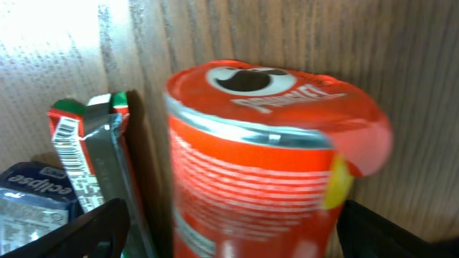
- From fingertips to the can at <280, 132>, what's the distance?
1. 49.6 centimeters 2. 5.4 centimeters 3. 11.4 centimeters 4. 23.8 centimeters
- 2. 5.4 centimeters
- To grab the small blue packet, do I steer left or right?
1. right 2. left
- 2. left
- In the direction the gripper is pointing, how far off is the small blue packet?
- 1.9 centimeters.
